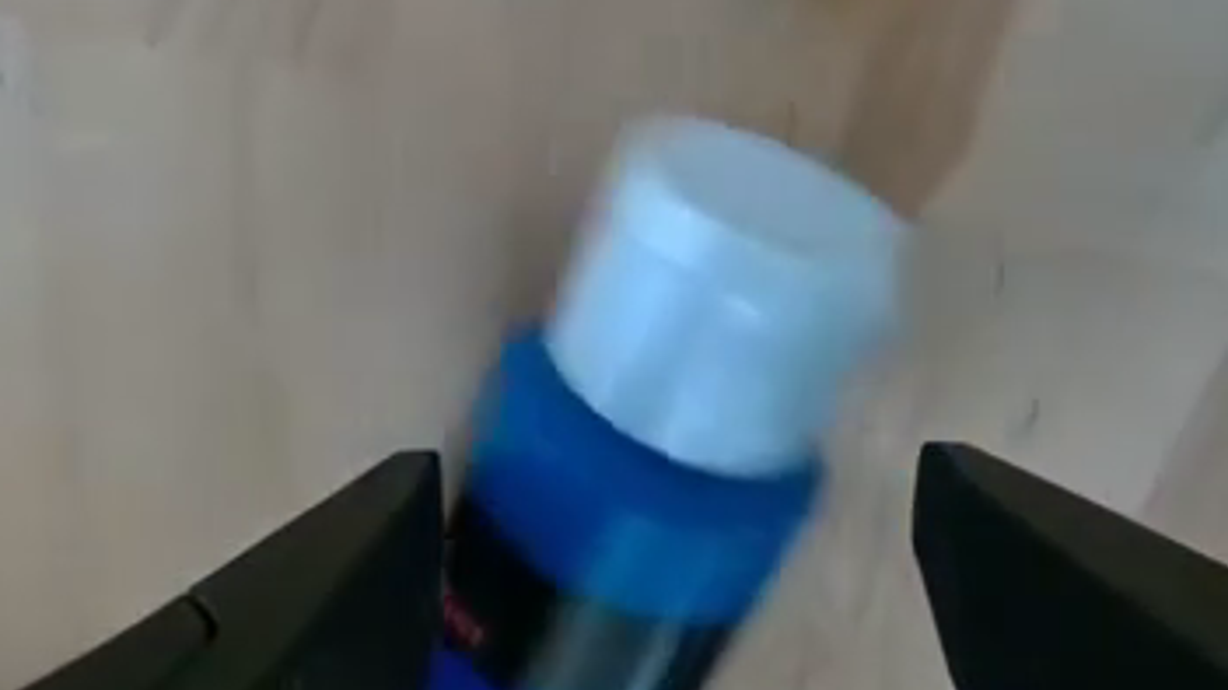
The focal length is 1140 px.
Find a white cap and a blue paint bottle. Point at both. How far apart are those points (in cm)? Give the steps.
White cap: at (732, 285), depth: about 9.7 cm
Blue paint bottle: at (652, 401), depth: about 10.1 cm
Difference across the image: about 1.2 cm
Depth difference = 10.1 - 9.7 = 0.4 cm
Distance = sqrt(difference across the image^2 + depth difference^2) = sqrt(1.2^2 + 0.4^2) = 1.3 cm
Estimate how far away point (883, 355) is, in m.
0.139
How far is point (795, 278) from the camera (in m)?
0.097
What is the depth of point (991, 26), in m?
0.117
